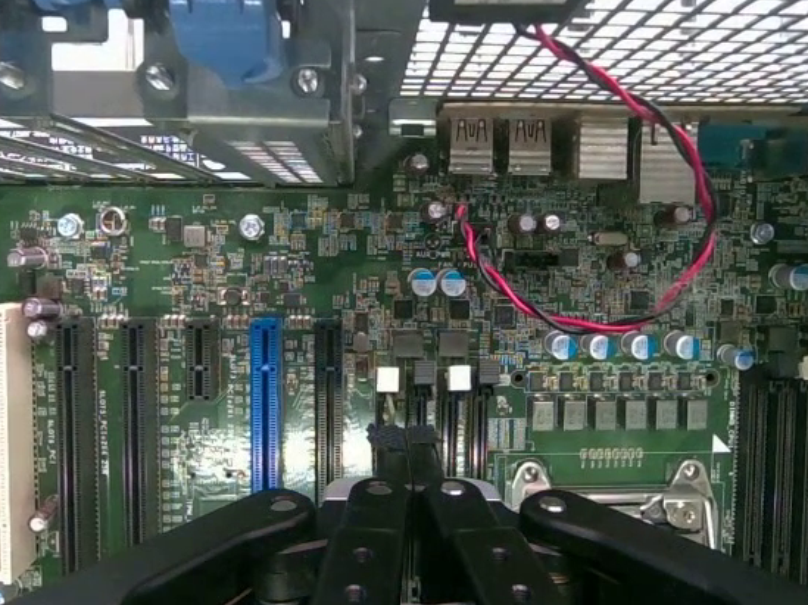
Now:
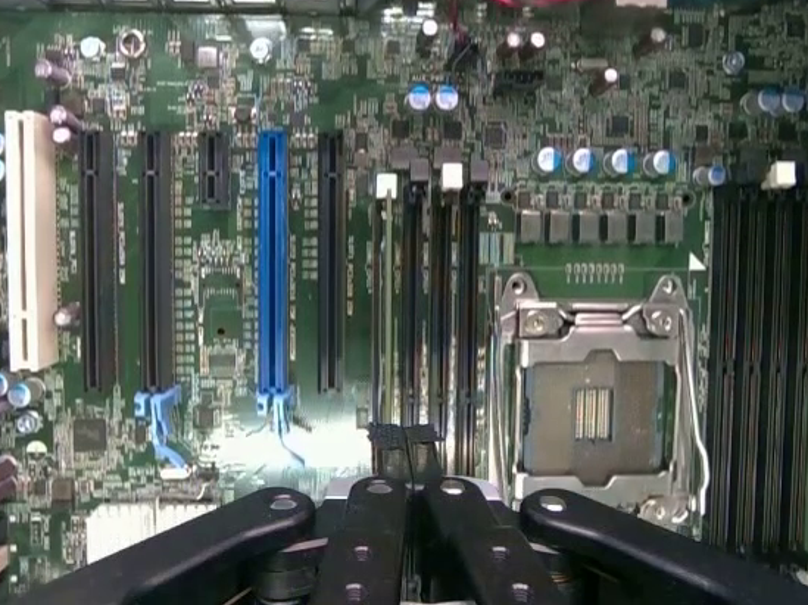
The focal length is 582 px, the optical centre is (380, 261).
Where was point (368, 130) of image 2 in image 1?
[368, 310]
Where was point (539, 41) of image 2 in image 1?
[554, 224]
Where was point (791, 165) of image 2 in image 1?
out of view
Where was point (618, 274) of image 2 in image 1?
[637, 458]
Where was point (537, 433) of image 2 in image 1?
out of view
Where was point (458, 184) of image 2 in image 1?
[466, 387]
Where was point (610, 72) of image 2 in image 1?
[629, 256]
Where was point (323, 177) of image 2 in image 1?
[320, 369]
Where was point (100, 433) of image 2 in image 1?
out of view
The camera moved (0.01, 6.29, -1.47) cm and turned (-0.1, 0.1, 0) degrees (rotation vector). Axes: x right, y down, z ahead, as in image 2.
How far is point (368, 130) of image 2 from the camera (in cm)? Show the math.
Match in image 1: (368, 310)
Lens distortion: small
With the camera's turn undone = (368, 310) rotated by (0.1, -0.1, 0) degrees = (367, 309)
Shift in y = 309 - 130 = 179 px
Pixels from centre = 309 - 261 = 48 px
Depth = (focal length * move down - pixels from centre * move ahead) / shift = (582 * 6.29 - 48 * (-1.47)) / 179 = (3660.78 - (-70.56)) / 179 = 3731.34 / 179 = 20.8 cm
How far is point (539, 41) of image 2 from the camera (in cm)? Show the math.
Match in image 1: (554, 224)
Lens distortion: small
With the camera's turn undone = (554, 224) rotated by (0.1, -0.1, 0) degrees = (553, 223)
Shift in y = 223 - 41 = 182 px
Pixels from centre = 223 - 261 = -38 px
Depth = (focal length * move down - pixels from centre * move ahead) / shift = (582 * 6.29 - (-38) * (-1.47)) / 182 = (3660.78 - 55.86) / 182 = 3604.92 / 182 = 19.8 cm
